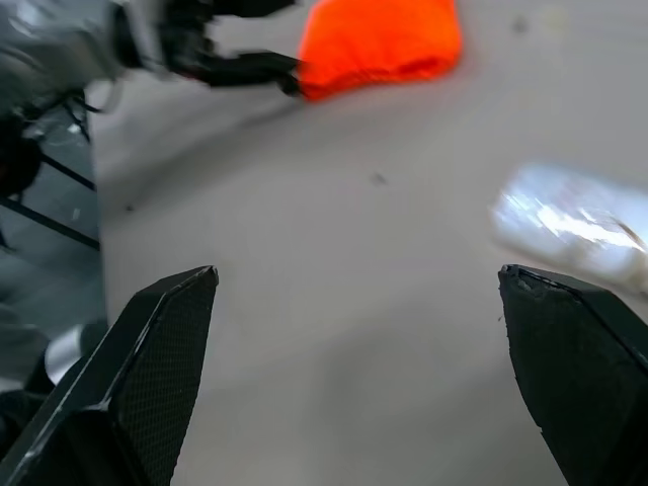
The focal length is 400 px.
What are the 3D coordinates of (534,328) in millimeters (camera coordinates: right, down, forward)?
(45, 18, 83)

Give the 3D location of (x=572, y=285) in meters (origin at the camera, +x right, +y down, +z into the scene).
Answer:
(0.049, 0.008, 0.077)

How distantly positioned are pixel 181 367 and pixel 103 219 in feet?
0.925

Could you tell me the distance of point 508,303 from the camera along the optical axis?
94mm

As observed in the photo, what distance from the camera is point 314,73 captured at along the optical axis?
1.073ft

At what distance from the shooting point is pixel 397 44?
1.042 feet

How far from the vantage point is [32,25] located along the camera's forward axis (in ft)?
0.933

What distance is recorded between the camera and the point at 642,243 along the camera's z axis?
0.148 m

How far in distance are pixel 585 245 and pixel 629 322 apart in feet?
0.365

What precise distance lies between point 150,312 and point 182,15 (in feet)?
0.991

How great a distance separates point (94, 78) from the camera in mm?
315

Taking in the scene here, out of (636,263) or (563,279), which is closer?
(563,279)

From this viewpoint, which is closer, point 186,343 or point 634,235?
point 186,343

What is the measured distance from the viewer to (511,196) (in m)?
0.175

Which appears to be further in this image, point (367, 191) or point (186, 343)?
point (367, 191)

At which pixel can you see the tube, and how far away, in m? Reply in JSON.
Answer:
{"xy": [578, 227], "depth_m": 0.159}

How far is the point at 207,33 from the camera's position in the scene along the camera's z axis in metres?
0.308
